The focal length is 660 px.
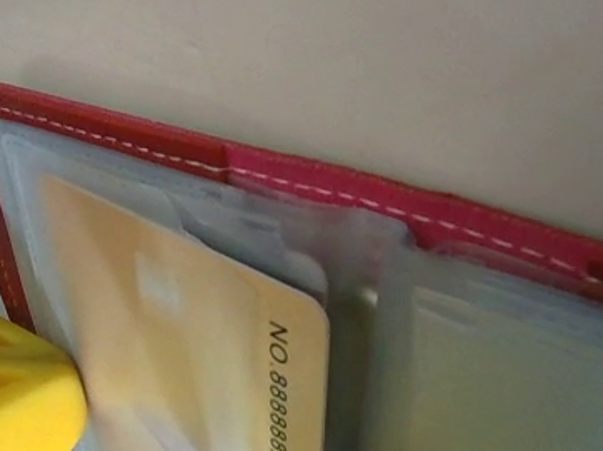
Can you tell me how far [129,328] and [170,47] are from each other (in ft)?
0.138

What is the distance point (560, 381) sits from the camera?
0.065 metres

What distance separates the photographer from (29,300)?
117 mm

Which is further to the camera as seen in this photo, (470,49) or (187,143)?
(187,143)

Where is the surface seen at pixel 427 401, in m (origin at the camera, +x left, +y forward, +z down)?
(-0.014, 0.074, 0.020)

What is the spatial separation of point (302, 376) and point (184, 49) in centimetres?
4.3

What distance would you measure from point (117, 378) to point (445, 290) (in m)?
0.063

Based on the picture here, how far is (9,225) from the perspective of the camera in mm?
110

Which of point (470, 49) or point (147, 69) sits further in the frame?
point (147, 69)

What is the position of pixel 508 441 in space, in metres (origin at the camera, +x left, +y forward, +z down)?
(-0.022, 0.070, 0.023)

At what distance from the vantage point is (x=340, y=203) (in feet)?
0.241

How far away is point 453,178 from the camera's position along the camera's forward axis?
6.8 centimetres

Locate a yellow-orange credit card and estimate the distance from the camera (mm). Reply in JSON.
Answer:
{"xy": [182, 346], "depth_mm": 91}

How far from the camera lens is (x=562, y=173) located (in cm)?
6.1

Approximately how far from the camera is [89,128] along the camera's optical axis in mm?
93

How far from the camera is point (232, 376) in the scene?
86 millimetres
